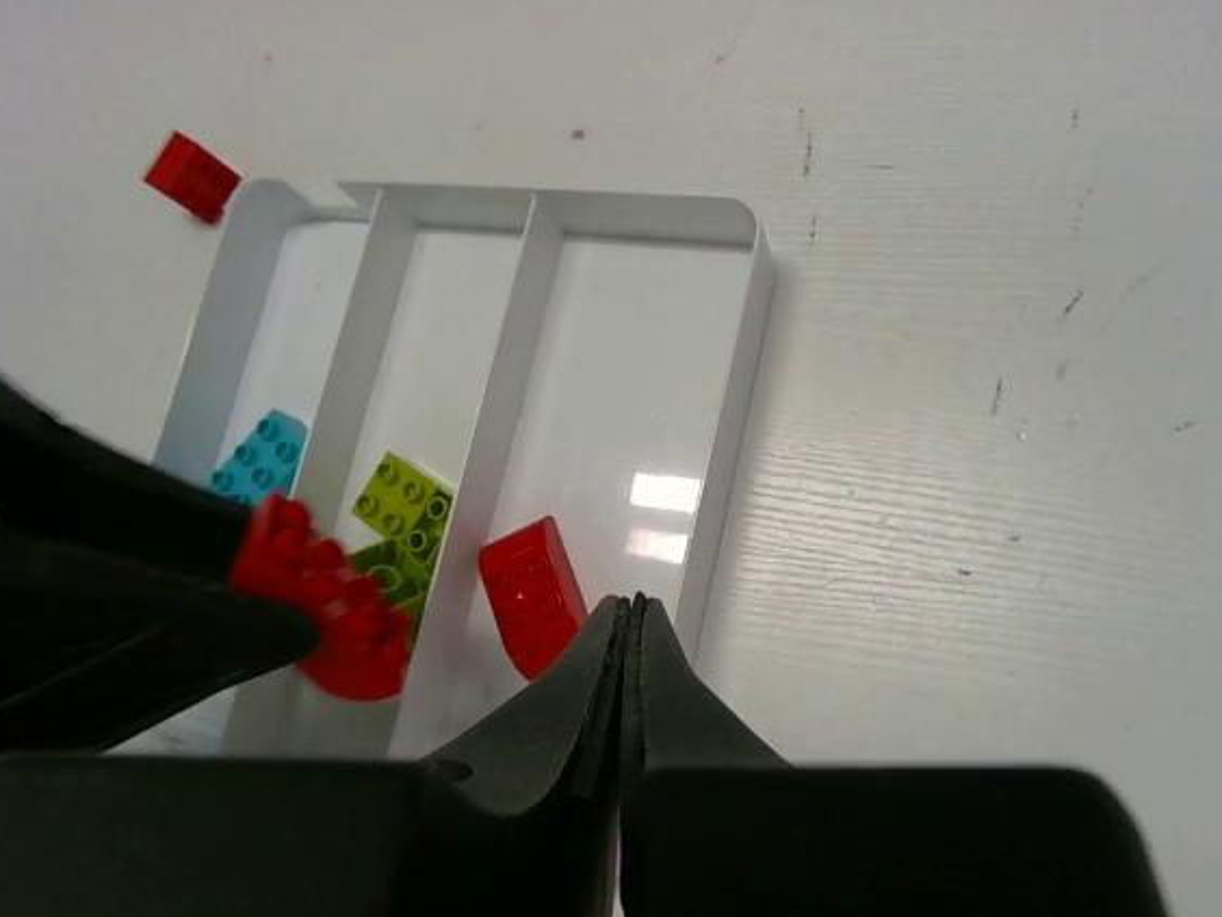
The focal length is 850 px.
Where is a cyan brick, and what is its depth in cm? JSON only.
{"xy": [258, 454], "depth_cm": 38.8}
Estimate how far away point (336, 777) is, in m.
0.03
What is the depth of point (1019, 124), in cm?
33.9
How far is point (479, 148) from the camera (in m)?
0.41
